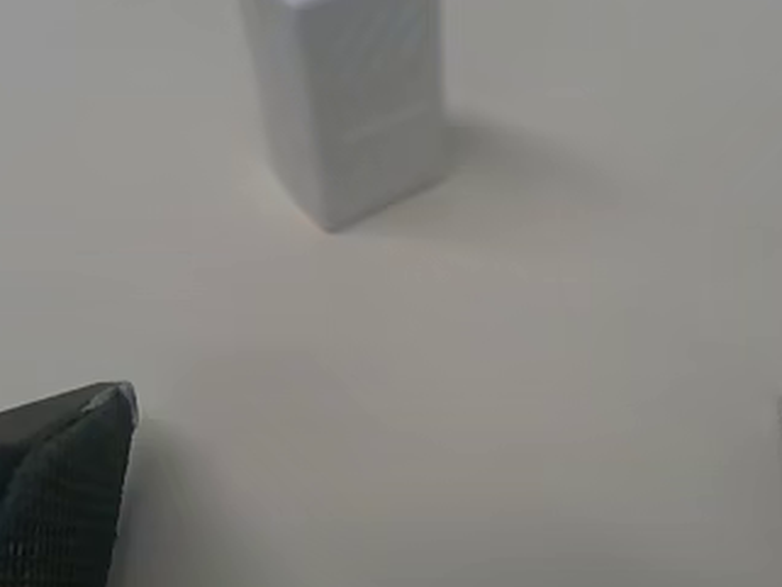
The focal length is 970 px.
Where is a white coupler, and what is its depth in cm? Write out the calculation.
Location: (347, 93)
Edge pixels: (257, 85), (443, 47)
Span in the image = sqrt((443 - 257)^2 + (85 - 47)^2) = 190 px
Physical span: about 2.4 cm
Distance from the camera = focal length * physical span / span in the image = 970 * 2.4 / 190 = 12.3 cm
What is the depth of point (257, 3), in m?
0.11
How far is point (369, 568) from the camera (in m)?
0.10
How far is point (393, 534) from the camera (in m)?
0.10
